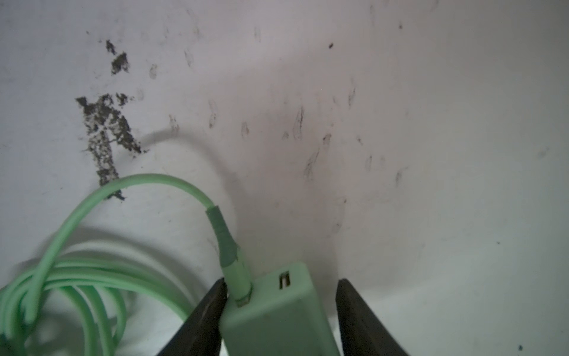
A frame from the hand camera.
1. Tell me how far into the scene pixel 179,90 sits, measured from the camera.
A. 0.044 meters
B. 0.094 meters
B
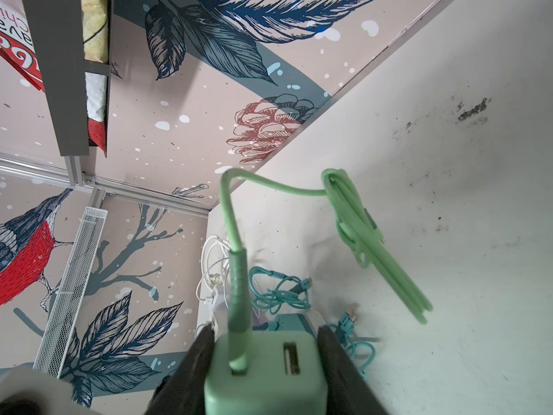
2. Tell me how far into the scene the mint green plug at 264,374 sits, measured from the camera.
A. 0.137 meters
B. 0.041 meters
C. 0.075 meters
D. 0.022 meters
C
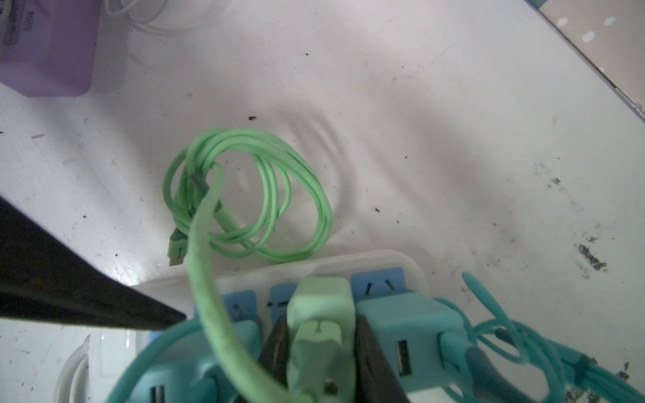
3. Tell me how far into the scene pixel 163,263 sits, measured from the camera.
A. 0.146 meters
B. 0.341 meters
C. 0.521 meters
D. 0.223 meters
A
